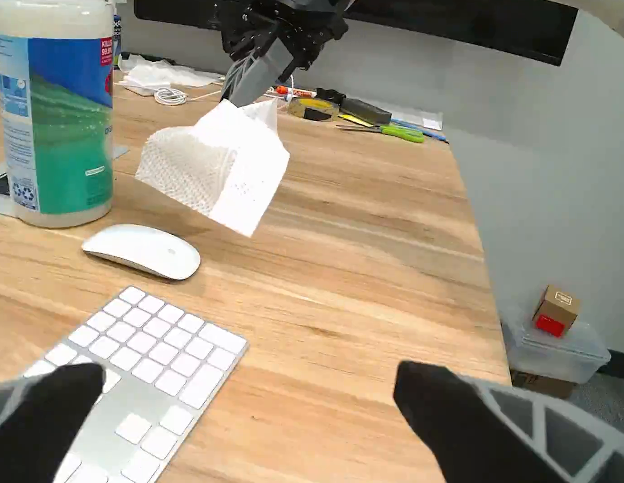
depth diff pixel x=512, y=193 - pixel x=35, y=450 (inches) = 50.4
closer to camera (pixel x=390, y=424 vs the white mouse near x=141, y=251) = pixel x=390, y=424
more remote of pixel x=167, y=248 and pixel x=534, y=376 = pixel x=534, y=376
